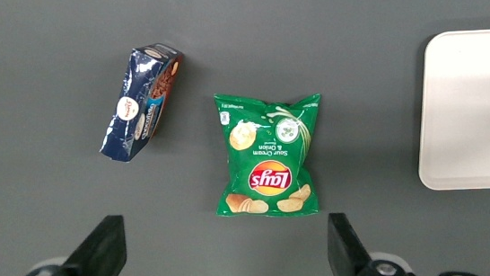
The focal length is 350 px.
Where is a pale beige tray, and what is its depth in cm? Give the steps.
Position in the image: (476, 134)
Edges: (476, 31), (476, 188)
Apparent size = 188 - 31 = 157 px
Real size ≈ 26.0 cm
Distance from the camera = focal length · real size / apparent size = 350 · 26.0 / 157 = 58.0 cm
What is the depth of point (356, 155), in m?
0.58
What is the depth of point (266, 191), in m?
0.53
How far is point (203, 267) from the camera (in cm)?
62.5
